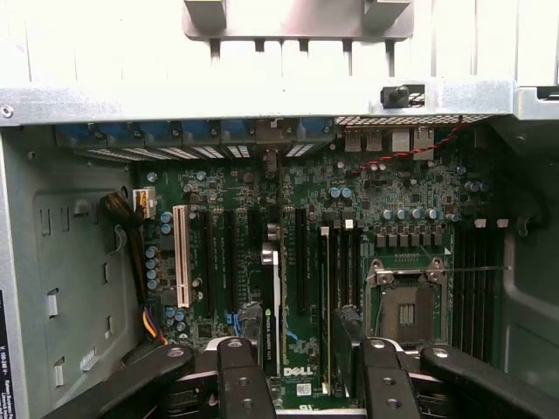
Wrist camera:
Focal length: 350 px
Operator: Compute the norm of the vector from the empty CPU socket located at (406, 306) to the spot at (172, 257). [centimetres]
Robot: 21.4
Operator: How much is the distance from the gpu located at (272, 313) to the spot at (553, 221)? [centimetres]
Robot: 22.8
Operator: Need depth of the gpu located at (272, 313) from the camera. [centimetres]
Robot: 23.0
Operator: Find the distance between the spot at (423, 102) and the spot at (268, 267). [centimetres]
Robot: 13.8
Operator: Range to the empty CPU socket located at (406, 306)? [centimetres]
Robot: 31.1
Operator: Quick one: depth of the spot at (553, 221)? [centimetres]
Robot: 26.4
Operator: Which is nearer to us in this shot, the spot at (455, 241) or the spot at (268, 267)?
Robot: spot at (268, 267)
